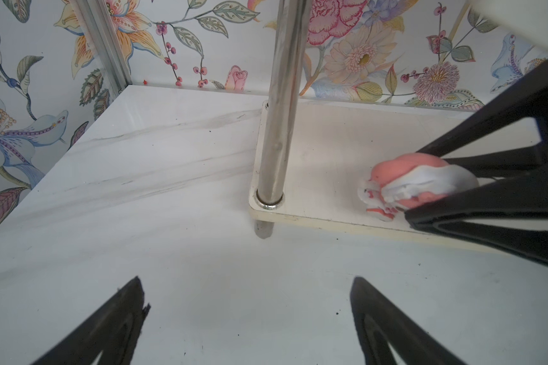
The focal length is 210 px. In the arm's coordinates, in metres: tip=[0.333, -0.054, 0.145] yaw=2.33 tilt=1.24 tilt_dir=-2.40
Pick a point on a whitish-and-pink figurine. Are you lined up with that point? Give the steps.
Whitish-and-pink figurine: at (415, 178)
Where the gripper would land if lowered vertically: (241, 342)
Gap right in the picture ~ 0.094 m
Gap up in the picture ~ 0.050 m
Picture right, in the arm's axes = (cos(yaw), sin(yaw)) = (cos(2.33), sin(2.33)) = (-0.688, 0.725)
Picture up, in the arm's axes = (-sin(yaw), cos(yaw)) = (-0.725, -0.688)
Move = gap right * picture right + gap up * picture up = 0.094 * (-0.688, 0.725) + 0.050 * (-0.725, -0.688) = (-0.101, 0.034) m
New position = tip + move = (0.333, -0.054) + (-0.101, 0.034) = (0.232, -0.020) m
Length of the move = sqrt((-0.101)**2 + 0.034**2) = 0.107 m
Lined up (within 0.02 m)? 0.107 >= 0.02, so no
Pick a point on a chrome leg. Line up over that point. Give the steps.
Chrome leg: at (276, 115)
Where the gripper would land if lowered vertically: (241, 342)
Gap right in the picture ~ 0.018 m
Gap up in the picture ~ 0.096 m
Picture right, in the arm's axes = (cos(yaw), sin(yaw)) = (cos(2.33), sin(2.33)) = (-0.688, 0.725)
Picture up, in the arm's axes = (-sin(yaw), cos(yaw)) = (-0.725, -0.688)
Move = gap right * picture right + gap up * picture up = 0.018 * (-0.688, 0.725) + 0.096 * (-0.725, -0.688) = (-0.082, -0.053) m
New position = tip + move = (0.333, -0.054) + (-0.082, -0.053) = (0.251, -0.107) m
Length of the move = sqrt((-0.082)**2 + (-0.053)**2) = 0.098 m
Lined up before the move (within 0.02 m)? 0.098 >= 0.02, so no
